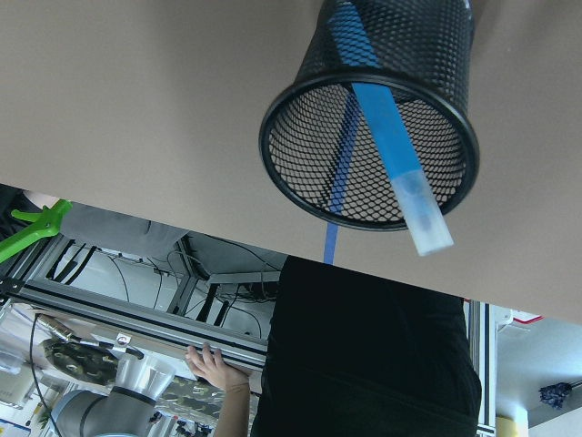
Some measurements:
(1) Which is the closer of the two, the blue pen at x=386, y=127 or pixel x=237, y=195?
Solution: The blue pen at x=386, y=127
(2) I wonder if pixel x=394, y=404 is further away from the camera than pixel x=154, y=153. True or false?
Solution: True
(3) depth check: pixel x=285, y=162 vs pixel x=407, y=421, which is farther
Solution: Pixel x=407, y=421
